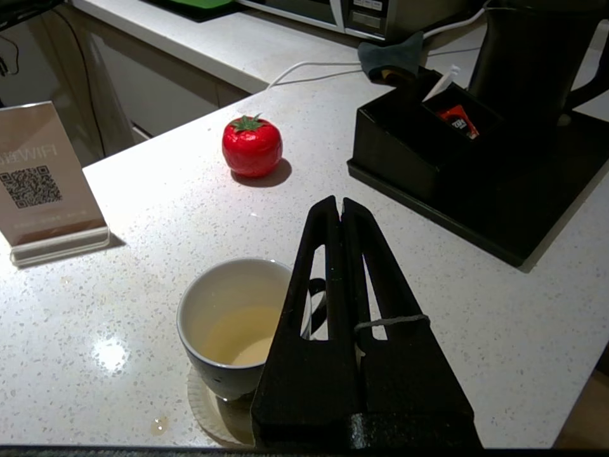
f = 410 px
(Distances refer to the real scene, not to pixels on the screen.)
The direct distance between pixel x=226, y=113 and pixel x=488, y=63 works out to 38.8 centimeters.
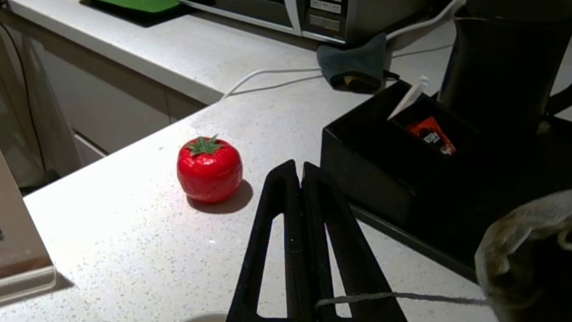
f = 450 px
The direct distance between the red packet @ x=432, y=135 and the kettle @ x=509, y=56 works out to 11.6 centimeters.
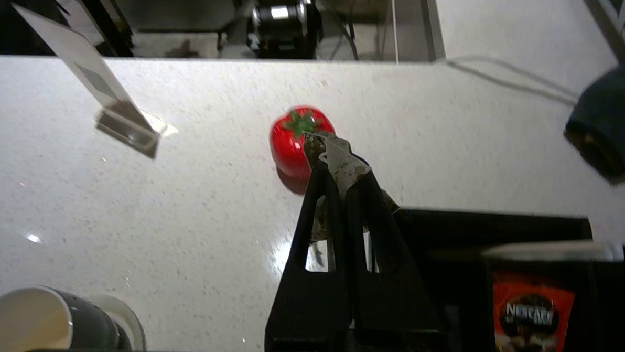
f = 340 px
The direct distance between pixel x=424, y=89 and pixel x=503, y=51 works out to 13.9 centimeters.
